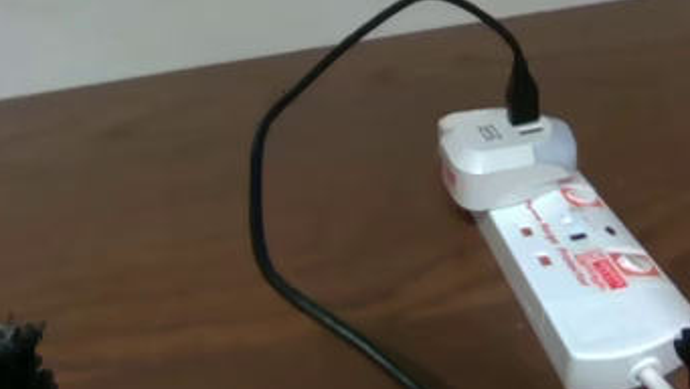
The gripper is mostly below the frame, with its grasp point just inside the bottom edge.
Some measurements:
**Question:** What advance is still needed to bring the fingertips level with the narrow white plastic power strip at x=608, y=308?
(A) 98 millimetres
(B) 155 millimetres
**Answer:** (B) 155 millimetres

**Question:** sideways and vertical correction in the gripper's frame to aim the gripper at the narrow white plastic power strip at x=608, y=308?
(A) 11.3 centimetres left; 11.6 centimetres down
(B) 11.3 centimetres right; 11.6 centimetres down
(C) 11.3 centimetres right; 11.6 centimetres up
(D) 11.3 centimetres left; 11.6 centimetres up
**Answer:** (B) 11.3 centimetres right; 11.6 centimetres down

